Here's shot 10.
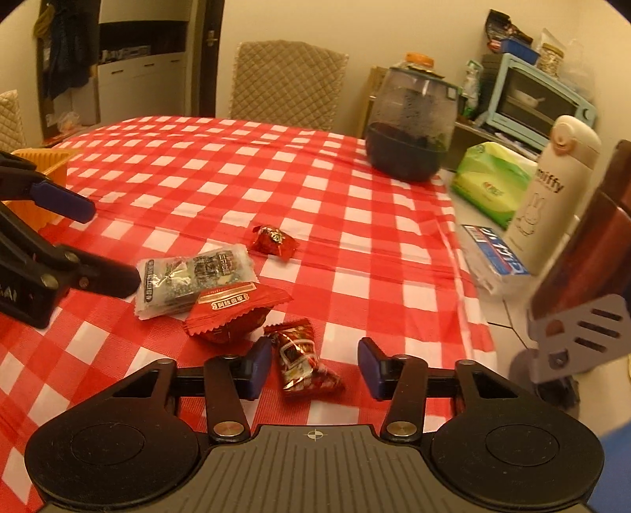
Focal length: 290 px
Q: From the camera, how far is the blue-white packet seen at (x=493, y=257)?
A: 24.3 centimeters
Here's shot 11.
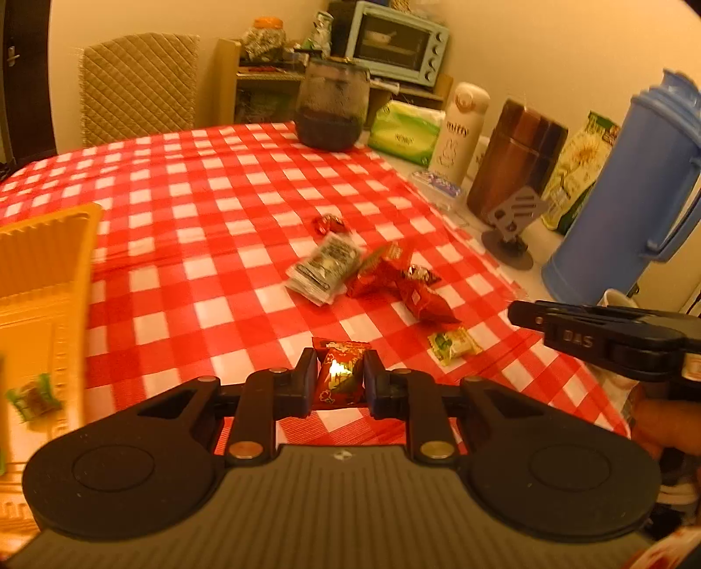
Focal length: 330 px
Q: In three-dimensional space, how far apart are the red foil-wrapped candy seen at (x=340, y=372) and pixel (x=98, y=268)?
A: 27.5 centimeters
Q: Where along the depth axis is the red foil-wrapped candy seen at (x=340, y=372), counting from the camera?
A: 13.3 centimeters
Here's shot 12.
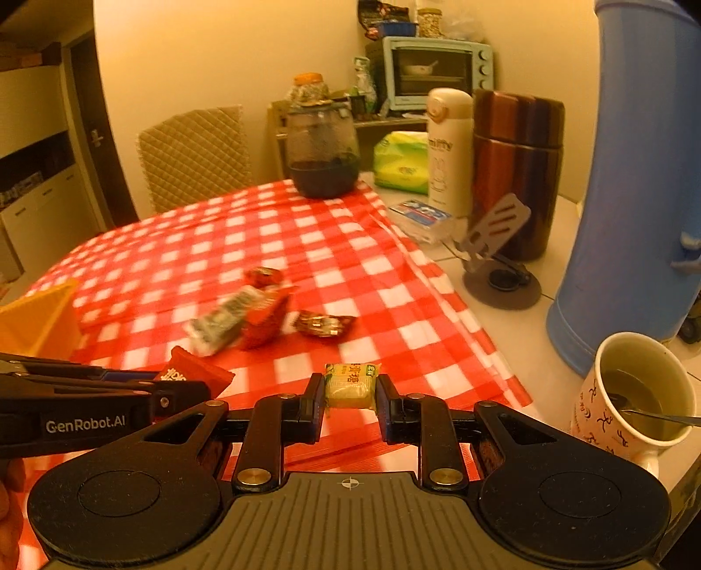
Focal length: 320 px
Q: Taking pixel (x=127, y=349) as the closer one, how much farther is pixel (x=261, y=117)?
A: 91.2 centimeters
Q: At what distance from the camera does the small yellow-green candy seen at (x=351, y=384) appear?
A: 13.8 centimeters
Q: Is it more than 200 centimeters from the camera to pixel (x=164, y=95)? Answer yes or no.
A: no
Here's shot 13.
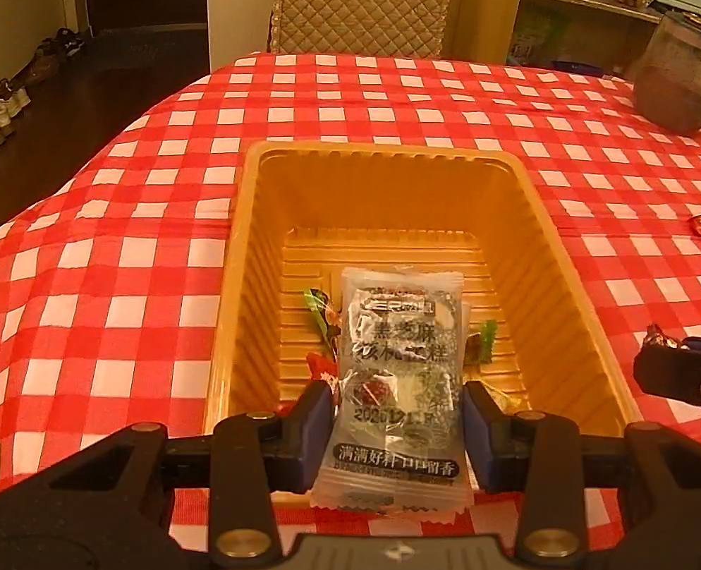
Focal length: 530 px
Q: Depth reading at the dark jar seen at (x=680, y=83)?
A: 58.2 centimeters
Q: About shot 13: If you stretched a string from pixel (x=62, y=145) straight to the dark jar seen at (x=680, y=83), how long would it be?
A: 211.1 centimeters
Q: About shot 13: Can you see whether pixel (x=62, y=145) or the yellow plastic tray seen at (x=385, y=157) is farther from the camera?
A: pixel (x=62, y=145)
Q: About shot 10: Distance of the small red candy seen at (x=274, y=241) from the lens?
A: 23.2 centimeters
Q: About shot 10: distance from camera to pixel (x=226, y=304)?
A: 14.0 centimeters
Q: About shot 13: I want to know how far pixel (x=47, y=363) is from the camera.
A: 31.9 centimeters
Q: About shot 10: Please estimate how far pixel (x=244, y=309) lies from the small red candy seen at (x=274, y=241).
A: 10.3 centimeters
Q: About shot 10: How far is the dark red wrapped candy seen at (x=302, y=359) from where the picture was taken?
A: 15.0 centimeters
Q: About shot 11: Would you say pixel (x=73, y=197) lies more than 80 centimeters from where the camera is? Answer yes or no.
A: no
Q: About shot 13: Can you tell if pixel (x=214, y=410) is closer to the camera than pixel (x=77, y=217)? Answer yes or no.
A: yes
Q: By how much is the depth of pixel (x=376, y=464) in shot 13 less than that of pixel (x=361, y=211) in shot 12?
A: 35.0 centimeters
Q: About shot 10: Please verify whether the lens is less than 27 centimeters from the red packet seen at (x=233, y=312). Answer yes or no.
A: yes
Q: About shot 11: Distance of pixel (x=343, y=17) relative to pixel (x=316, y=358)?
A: 132.6 centimeters
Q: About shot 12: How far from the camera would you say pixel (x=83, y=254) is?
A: 53.6 centimeters
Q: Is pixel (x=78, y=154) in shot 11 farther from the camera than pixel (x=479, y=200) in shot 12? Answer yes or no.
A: yes
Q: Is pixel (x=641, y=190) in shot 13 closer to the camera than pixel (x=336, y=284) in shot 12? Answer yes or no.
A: no
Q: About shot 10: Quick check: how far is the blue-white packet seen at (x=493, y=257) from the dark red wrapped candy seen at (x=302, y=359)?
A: 20.8 centimeters
